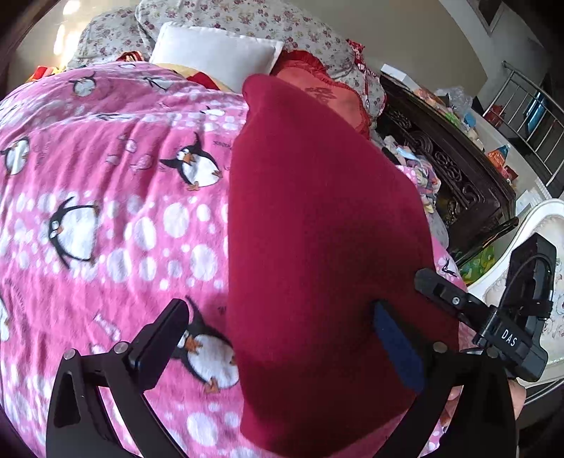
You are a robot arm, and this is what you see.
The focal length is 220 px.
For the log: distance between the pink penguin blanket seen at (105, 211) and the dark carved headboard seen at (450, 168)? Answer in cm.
approximately 103.3 centimeters
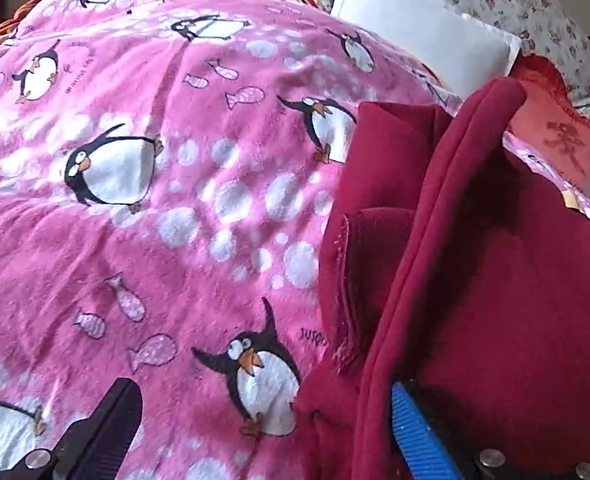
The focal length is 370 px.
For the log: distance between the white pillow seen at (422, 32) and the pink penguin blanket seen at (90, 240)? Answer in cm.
approximately 67.5 centimeters
